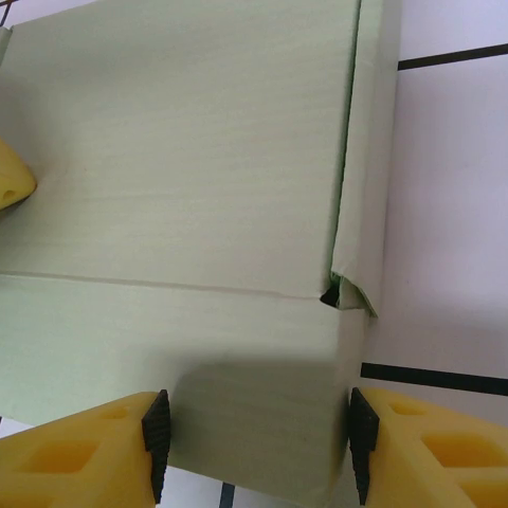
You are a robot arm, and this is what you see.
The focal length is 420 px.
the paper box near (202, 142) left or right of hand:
Left.
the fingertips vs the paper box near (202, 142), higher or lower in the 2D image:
Lower.
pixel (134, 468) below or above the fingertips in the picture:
Below.
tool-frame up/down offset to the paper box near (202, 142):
5.0 centimeters up.
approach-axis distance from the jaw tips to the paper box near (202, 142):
4.5 centimeters.
